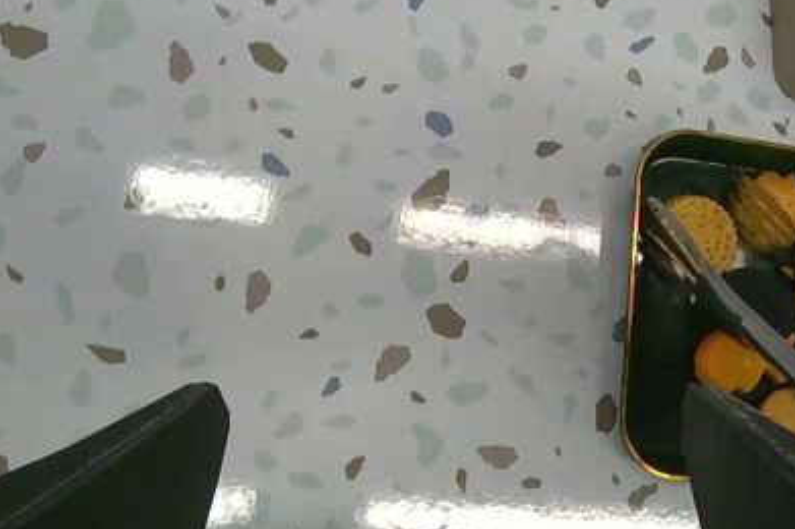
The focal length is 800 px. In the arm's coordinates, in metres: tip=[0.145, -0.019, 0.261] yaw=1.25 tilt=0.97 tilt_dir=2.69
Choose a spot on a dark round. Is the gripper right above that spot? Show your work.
Dark round: pixel (769, 291)
Where the gripper would land: (373, 374)
Error right in the image ≈ 0.205 m
Error up in the image ≈ 0.045 m
Image right, in the arm's axes = (cos(yaw), sin(yaw)) = (cos(1.25), sin(1.25)) = (0.315, 0.949)
Image up, in the arm's axes = (-sin(yaw), cos(yaw)) = (-0.949, 0.315)
Move = error right × image right + error up × image up = 0.205 × (0.315, 0.949) + 0.045 × (-0.949, 0.315) = (0.022, 0.209) m
Goal = tip + move = (0.145, -0.019) + (0.022, 0.209) = (0.167, 0.190) m
Distance to move = √(0.022² + 0.209²) = 0.210 m
Lined up (within 0.02 m)? 0.210 ≥ 0.02, so no
